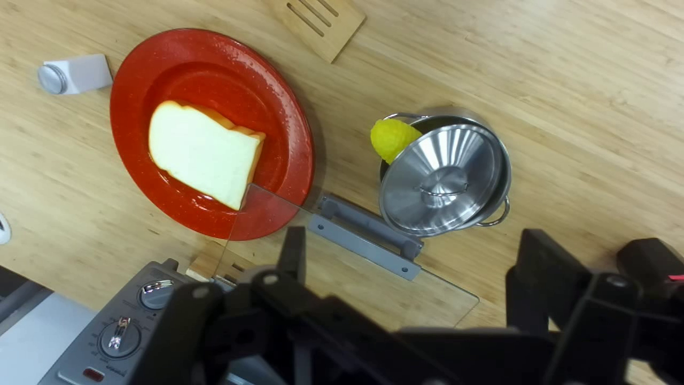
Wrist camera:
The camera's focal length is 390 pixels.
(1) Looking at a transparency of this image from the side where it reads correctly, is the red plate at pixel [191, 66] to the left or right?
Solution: left
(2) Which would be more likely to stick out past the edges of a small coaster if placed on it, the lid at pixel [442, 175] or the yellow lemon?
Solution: the lid
